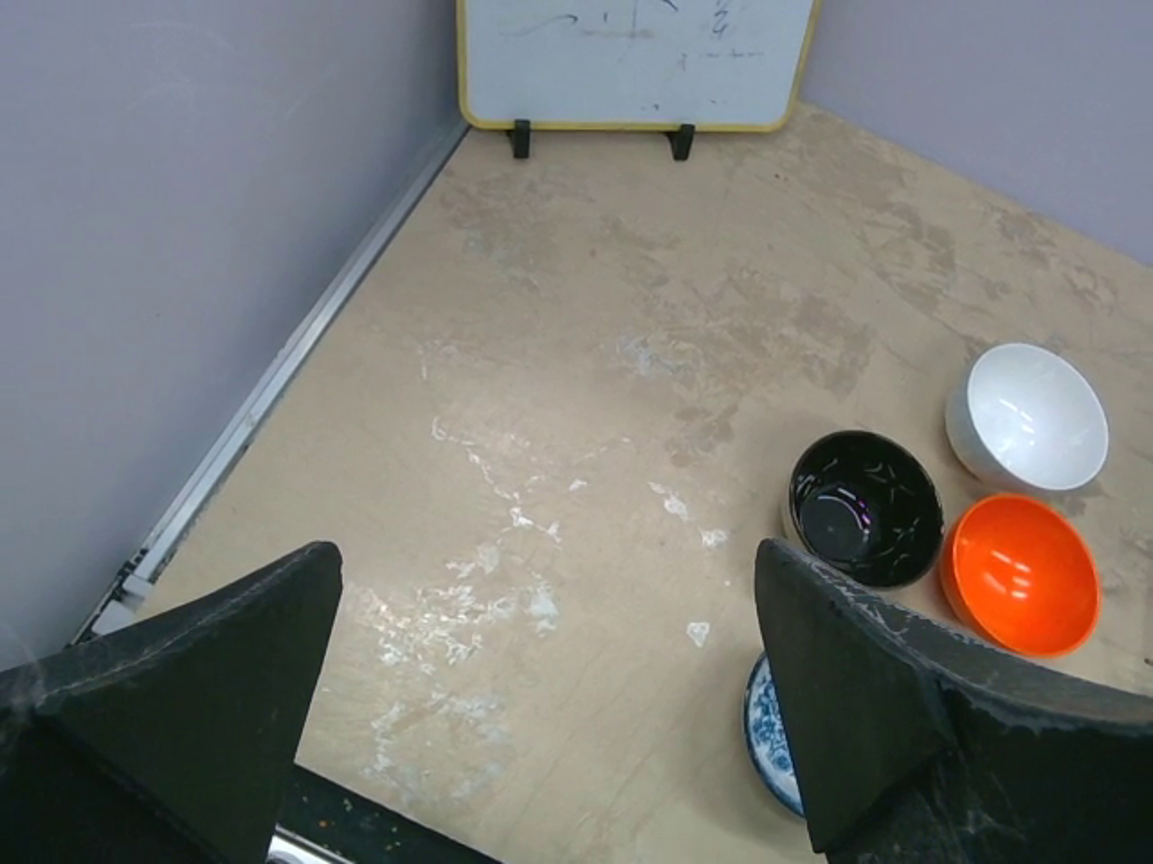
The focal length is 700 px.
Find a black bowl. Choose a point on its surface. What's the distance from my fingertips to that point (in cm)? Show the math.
Where the fingertips would meet: at (546, 556), depth ≈ 14.8 cm
Black bowl: at (867, 513), depth ≈ 51.5 cm
Ahead = object depth - fingertip depth = 51.5 - 14.8 = 36.7 cm
Right of the fingertips ≈ 21.6 cm
Down from the fingertips ≈ 3.1 cm
Distance = √(ahead² + right² + down²) = √(36.7² + 21.6² + 3.1²) = 42.7 cm
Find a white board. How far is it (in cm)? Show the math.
Position in the image: (559, 63)
Edges: (460, 65), (802, 65)
Span in pixels = 802 - 460 = 342 px
Real span ≈ 29.6 cm
Depth = focal length × real span / span in pixels = 700 × 29.6 / 342 = 60.6 cm
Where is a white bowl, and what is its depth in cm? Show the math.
Position in the image: (1027, 427)
Edges: (946, 418), (1105, 418)
Span in pixels = 1105 - 946 = 159 px
Real span ≈ 11.8 cm
Depth = focal length × real span / span in pixels = 700 × 11.8 / 159 = 51.9 cm
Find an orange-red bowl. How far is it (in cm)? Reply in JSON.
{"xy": [1018, 571], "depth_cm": 50.9}
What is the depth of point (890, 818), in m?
0.084
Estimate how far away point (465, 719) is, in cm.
44.3
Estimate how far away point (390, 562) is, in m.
0.469
